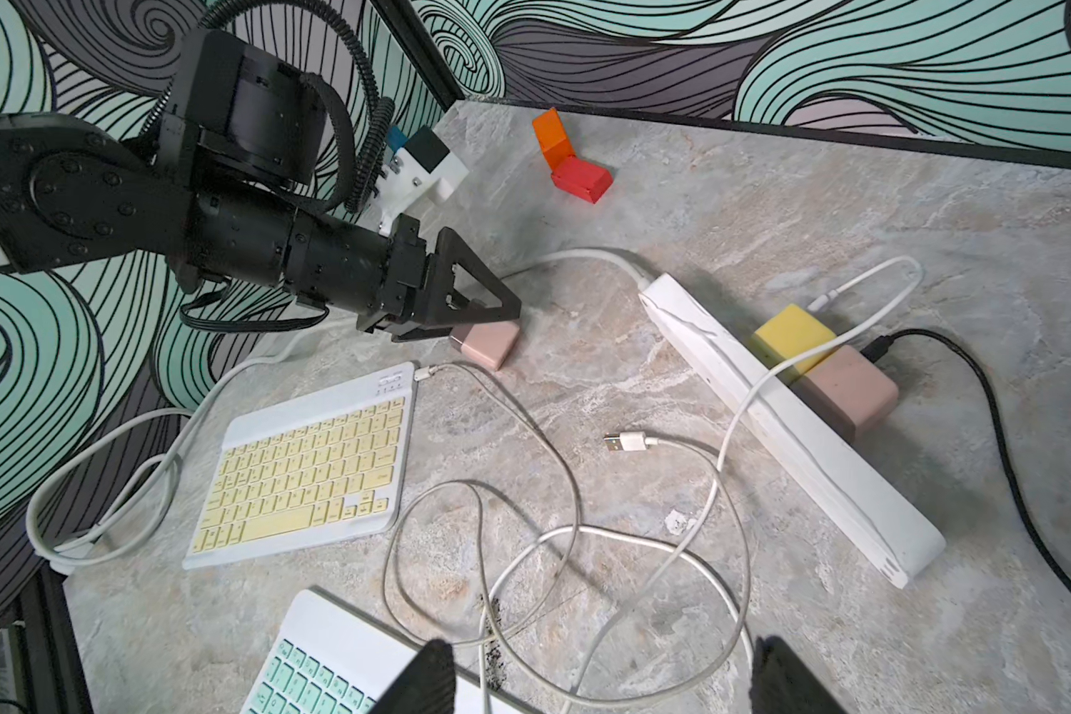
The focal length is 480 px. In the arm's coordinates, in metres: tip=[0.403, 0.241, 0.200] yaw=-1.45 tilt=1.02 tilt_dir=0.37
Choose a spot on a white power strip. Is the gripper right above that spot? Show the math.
White power strip: at (892, 533)
Spot straight below the gripper: (733, 674)
Offset right in the picture ≈ 0.084 m
Offset up in the picture ≈ 0.052 m
Picture right, in the arm's axes = (cos(yaw), sin(yaw)) = (cos(-1.45), sin(-1.45)) = (0.121, -0.993)
Picture up, in the arm's axes = (-sin(yaw), cos(yaw)) = (0.993, 0.121)
Move = offset right × picture right + offset up × picture up = 0.084 × (0.121, -0.993) + 0.052 × (0.993, 0.121) = (0.062, -0.077) m
New position = tip + move = (0.403, 0.241) + (0.062, -0.077) = (0.465, 0.164) m
Length of the move = √(0.062² + (-0.077)²) = 0.099 m
Lined up (within 0.02 m)? 0.099 ≥ 0.02, so no
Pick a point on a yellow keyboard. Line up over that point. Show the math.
Yellow keyboard: at (311, 479)
Spot straight below the gripper: (733, 674)
Offset right in the picture ≈ -0.359 m
Offset up in the picture ≈ 0.144 m
Picture right, in the arm's axes = (cos(yaw), sin(yaw)) = (cos(-1.45), sin(-1.45)) = (0.121, -0.993)
Picture up, in the arm's axes = (-sin(yaw), cos(yaw)) = (0.993, 0.121)
Move = offset right × picture right + offset up × picture up = -0.359 × (0.121, -0.993) + 0.144 × (0.993, 0.121) = (0.100, 0.374) m
New position = tip + move = (0.403, 0.241) + (0.100, 0.374) = (0.503, 0.615) m
Length of the move = √(0.100² + 0.374²) = 0.387 m
Lined up before the move (within 0.02 m)? 0.387 ≥ 0.02, so no
